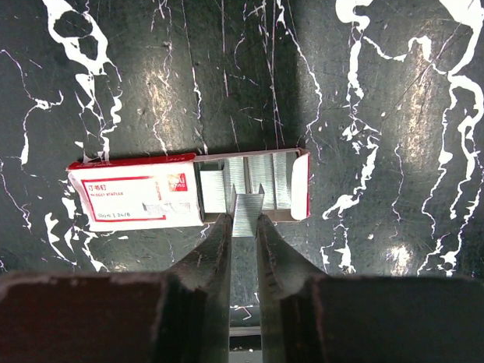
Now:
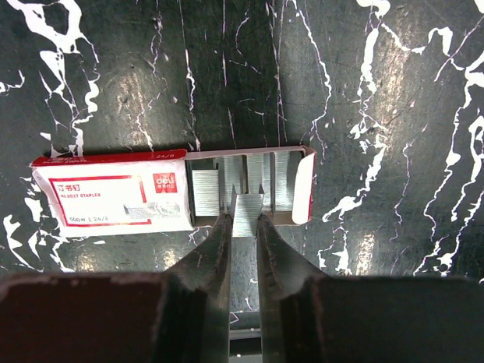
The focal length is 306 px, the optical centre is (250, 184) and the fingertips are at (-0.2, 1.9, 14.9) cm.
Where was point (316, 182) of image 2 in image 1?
[313, 181]
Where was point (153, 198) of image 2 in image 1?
[167, 196]
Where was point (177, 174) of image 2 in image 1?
[187, 174]
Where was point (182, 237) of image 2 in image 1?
[195, 232]
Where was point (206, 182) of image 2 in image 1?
[213, 182]
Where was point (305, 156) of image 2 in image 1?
[299, 157]
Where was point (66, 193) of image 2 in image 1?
[95, 192]
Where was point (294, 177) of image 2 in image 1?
[290, 177]
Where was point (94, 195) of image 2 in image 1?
[118, 193]
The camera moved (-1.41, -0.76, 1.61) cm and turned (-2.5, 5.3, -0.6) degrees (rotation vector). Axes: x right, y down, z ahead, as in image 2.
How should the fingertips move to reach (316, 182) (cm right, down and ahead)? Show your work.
Match in image 1: (313, 181)
Lens distortion: small
Corrected for the turn = (313, 181) rotated by (2.5, -5.3, 0.6) degrees = (284, 168)
Disparity in x = 284 − 316 = -32 px
Pixels from centre = 284 − 250 = 34 px
Depth = (focal length × move right − pixels from centre × move ahead) ÷ disparity = (306 × (-1.41) − 34 × 1.61) ÷ (-32) = (-431.46 − 54.74) ÷ (-32) = -486.2 ÷ (-32) = 15.2 cm
Right of the camera = (x − centre x) × depth ÷ focal length = (316 − 250) × 15.2 ÷ 306 = 3.3 cm
Down from the camera = (y − centre y) × depth ÷ focal length = (182 − 184) × 15.2 ÷ 306 = -0.1 cm
From the fingertips = (right, down, depth) − fingertips = (3.3, -0.1, 15.2) − (-0.2, 1.9, 14.9) = (3.5, -2.0, 0.3) cm
If I closed now, would that point be between the fingertips? no
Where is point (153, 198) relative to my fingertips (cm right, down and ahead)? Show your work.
Match in image 1: (167, 196)
Lens distortion: small
Corrected for the turn = (167, 196) rotated by (2.5, -5.3, 0.6) degrees = (136, 182)
Disparity in x = 136 − 153 = -17 px
Pixels from centre = 136 − 250 = -114 px
Depth = (focal length × move right − pixels from centre × move ahead) ÷ disparity = (306 × (-1.41) − (-114) × 1.61) ÷ (-17) = (-431.46 − (-183.54)) ÷ (-17) = -247.92 ÷ (-17) = 14.6 cm
Right of the camera = (x − centre x) × depth ÷ focal length = (153 − 250) × 14.6 ÷ 306 = -4.6 cm
Down from the camera = (y − centre y) × depth ÷ focal length = (198 − 184) × 14.6 ÷ 306 = 0.7 cm
From the fingertips = (right, down, depth) − fingertips = (-4.6, 0.7, 14.6) − (-0.2, 1.9, 14.9) = (-4.4, -1.2, -0.3) cm
If I closed now, would that point be between the fingertips? maybe
